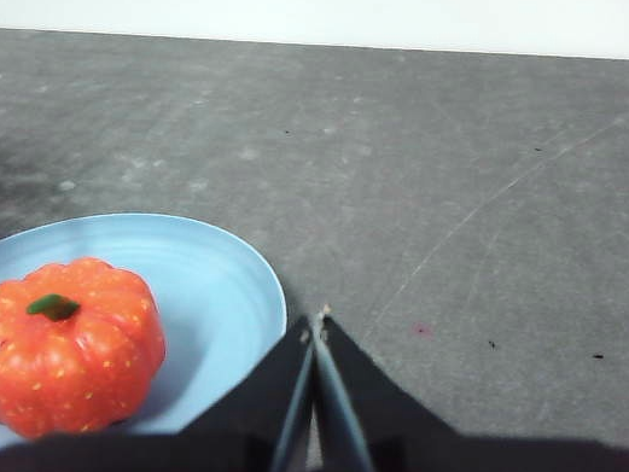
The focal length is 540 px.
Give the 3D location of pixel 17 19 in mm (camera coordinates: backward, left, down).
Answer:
(-796, 435, -317)

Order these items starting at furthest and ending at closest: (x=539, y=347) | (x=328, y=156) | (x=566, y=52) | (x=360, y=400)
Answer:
(x=566, y=52) > (x=328, y=156) > (x=539, y=347) > (x=360, y=400)

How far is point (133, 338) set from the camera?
0.227 meters

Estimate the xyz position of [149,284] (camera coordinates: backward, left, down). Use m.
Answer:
(-0.323, 0.098, 0.029)

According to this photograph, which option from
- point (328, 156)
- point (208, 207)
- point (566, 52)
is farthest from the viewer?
point (566, 52)

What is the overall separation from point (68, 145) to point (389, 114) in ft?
0.986

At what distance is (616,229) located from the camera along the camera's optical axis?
1.220 ft

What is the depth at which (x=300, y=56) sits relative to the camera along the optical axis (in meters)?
0.697

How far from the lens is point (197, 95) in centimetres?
58.1

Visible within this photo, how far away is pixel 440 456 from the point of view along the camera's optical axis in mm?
55

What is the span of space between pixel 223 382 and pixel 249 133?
29.0 cm

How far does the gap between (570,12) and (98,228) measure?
2.006ft

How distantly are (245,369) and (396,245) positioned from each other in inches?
5.44

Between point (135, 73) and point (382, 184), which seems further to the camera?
point (135, 73)

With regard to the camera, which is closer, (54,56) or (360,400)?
(360,400)

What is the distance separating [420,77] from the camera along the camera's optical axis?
0.625 m

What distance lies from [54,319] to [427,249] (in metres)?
0.225

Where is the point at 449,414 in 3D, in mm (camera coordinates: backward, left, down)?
(-254, -62, 83)

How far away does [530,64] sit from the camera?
0.664 m

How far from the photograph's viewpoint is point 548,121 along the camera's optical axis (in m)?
0.521

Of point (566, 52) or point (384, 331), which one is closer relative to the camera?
point (384, 331)

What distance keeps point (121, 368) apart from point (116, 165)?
0.270m

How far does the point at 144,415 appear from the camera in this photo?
252 millimetres
